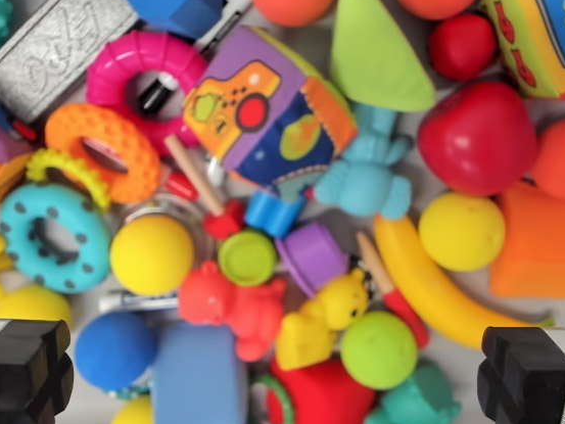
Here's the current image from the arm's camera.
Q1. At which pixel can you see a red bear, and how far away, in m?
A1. (229,307), 0.41 metres

